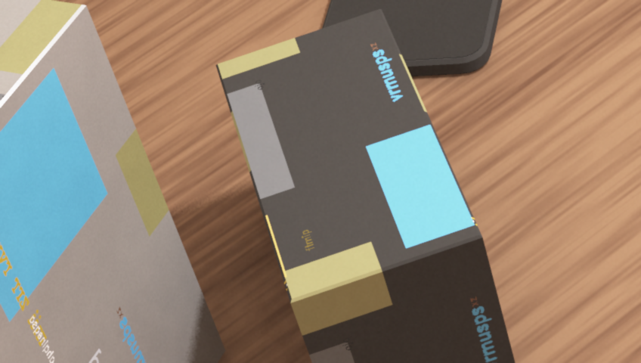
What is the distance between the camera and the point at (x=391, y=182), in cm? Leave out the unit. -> 63.0
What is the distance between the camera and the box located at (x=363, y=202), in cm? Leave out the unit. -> 62.6
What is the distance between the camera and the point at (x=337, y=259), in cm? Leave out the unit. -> 61.0
